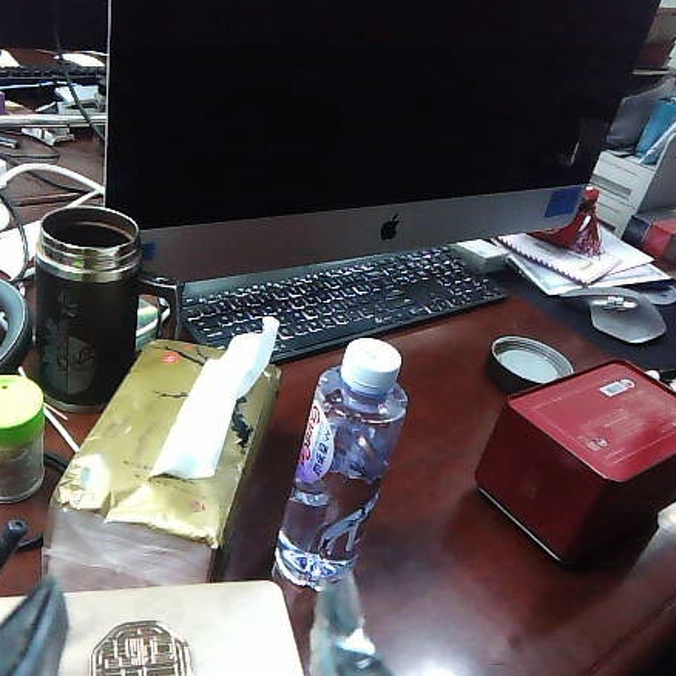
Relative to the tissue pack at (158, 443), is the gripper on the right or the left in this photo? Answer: right
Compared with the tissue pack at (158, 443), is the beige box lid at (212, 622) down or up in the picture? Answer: down
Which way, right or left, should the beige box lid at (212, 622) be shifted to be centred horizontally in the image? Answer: right
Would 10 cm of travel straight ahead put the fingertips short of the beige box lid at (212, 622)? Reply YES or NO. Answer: YES.
